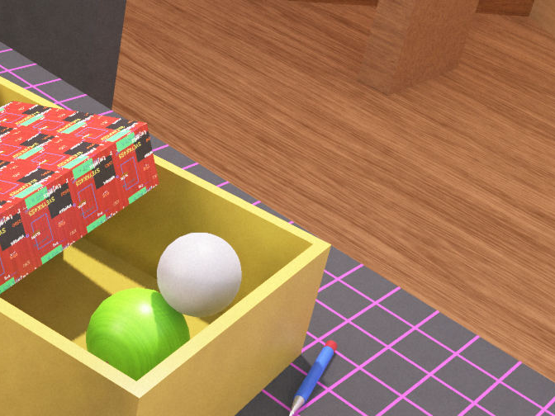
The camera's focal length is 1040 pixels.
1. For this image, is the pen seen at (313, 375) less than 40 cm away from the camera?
No.
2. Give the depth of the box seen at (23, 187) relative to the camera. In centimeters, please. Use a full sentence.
In camera coordinates, the box seen at (23, 187) has a depth of 79.0 cm.
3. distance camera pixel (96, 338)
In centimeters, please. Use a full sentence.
Measured from the camera, pixel (96, 338) is 80.8 cm away.
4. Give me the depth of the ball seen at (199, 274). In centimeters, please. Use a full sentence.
Along the camera's viewing axis, the ball seen at (199, 274) is 78.7 cm out.
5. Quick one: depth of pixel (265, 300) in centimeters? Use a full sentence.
Pixel (265, 300) has a depth from the camera of 79.3 cm.
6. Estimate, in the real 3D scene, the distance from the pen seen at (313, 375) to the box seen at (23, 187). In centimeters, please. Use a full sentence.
The distance separating the pen seen at (313, 375) and the box seen at (23, 187) is roughly 29.5 cm.
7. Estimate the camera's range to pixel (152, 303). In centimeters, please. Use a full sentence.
Measured from the camera, pixel (152, 303) is 81.2 cm away.
